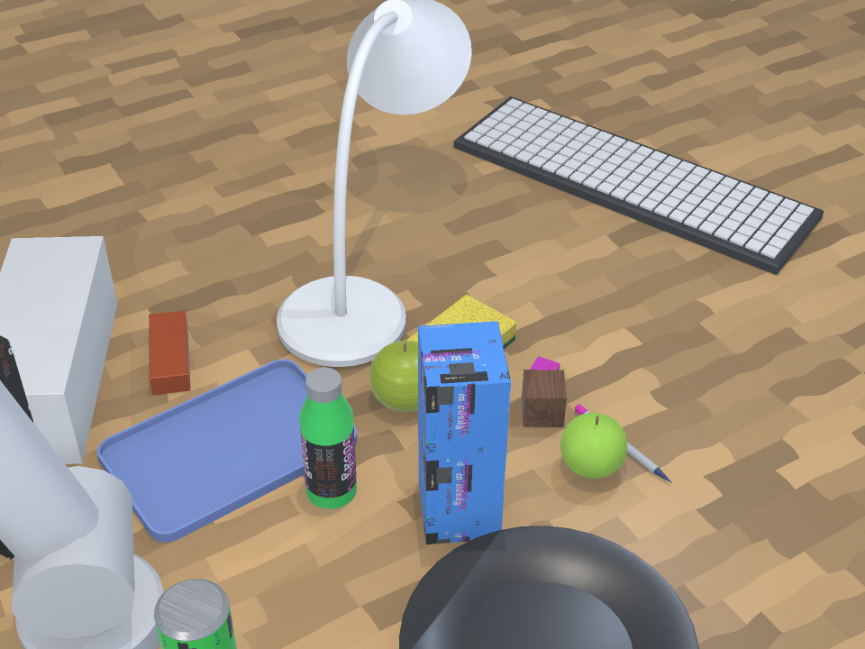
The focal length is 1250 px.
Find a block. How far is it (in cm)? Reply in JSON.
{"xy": [168, 352], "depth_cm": 125.0}
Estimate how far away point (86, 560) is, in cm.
91.1
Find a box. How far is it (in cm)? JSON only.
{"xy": [59, 331], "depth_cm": 117.0}
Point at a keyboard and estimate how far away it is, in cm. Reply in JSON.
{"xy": [643, 183], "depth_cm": 148.6}
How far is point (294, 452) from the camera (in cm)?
117.7
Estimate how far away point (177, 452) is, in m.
1.177
